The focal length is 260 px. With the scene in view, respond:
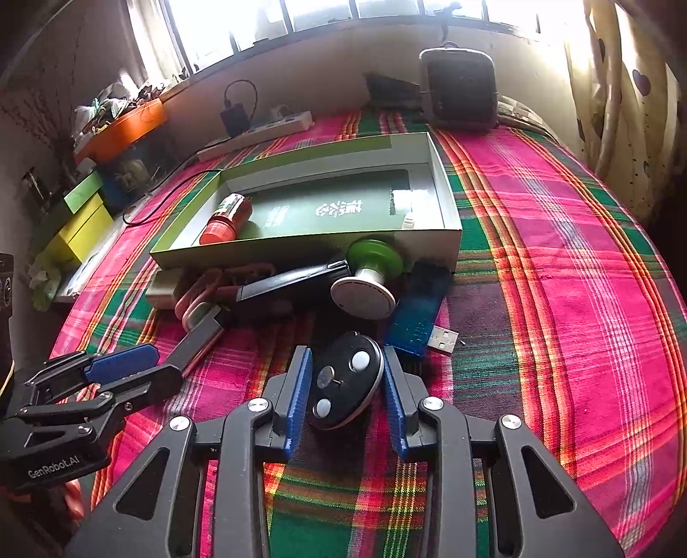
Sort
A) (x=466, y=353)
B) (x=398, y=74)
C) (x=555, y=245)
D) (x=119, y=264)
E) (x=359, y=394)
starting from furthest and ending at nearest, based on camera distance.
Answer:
(x=398, y=74) > (x=119, y=264) > (x=555, y=245) > (x=466, y=353) > (x=359, y=394)

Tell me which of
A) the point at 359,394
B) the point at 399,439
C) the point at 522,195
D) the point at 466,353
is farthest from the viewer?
the point at 522,195

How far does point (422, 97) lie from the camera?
1.001 feet

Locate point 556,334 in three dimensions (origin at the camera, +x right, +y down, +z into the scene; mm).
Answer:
(121, 26, 110)

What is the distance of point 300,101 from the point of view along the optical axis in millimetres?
474

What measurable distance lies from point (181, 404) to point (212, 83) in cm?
67.2

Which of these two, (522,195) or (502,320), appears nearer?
(502,320)

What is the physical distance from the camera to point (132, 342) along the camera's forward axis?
0.569 feet

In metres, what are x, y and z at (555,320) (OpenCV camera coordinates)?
(0.124, 0.019, 0.115)

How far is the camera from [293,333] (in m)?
0.150

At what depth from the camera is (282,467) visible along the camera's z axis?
0.332ft

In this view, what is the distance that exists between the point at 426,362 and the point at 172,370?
13.5 centimetres

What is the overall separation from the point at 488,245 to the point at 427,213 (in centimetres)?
5.4

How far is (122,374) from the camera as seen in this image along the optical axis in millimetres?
126

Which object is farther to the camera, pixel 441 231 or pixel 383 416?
pixel 441 231

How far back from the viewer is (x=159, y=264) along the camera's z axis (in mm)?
194

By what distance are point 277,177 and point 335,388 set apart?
0.247 metres

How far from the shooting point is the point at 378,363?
98 millimetres

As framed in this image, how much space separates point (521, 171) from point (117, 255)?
55.9 centimetres

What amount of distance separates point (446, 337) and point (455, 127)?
0.348 metres

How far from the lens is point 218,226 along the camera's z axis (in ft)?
0.641

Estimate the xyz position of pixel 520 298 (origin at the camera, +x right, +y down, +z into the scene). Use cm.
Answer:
(10.5, 0.6, 13.1)
